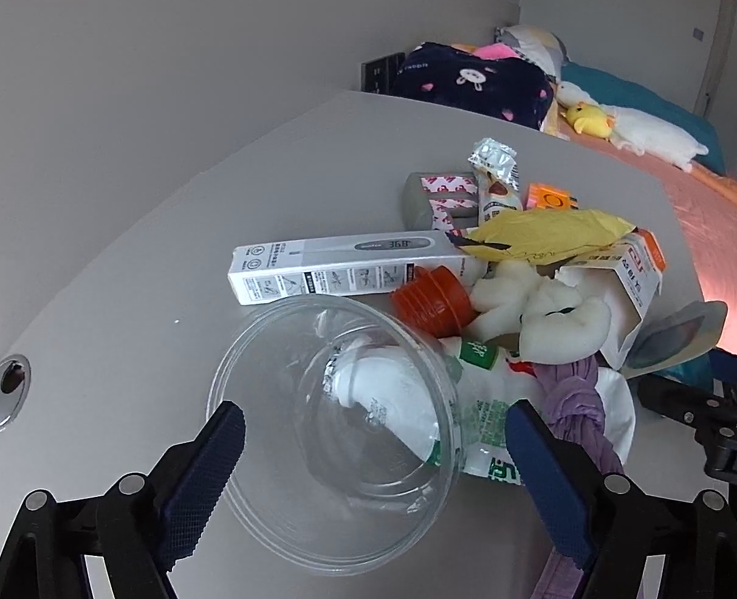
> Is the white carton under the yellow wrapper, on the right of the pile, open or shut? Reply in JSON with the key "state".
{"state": "open"}
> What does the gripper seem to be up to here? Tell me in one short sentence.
It seems to be reaching for the clear plastic container in front of a pile of mixed items.
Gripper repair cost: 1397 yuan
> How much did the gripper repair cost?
1397 yuan
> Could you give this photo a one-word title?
Clutter
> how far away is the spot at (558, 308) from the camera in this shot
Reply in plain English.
Roughly 0.133m from the viewpoint.
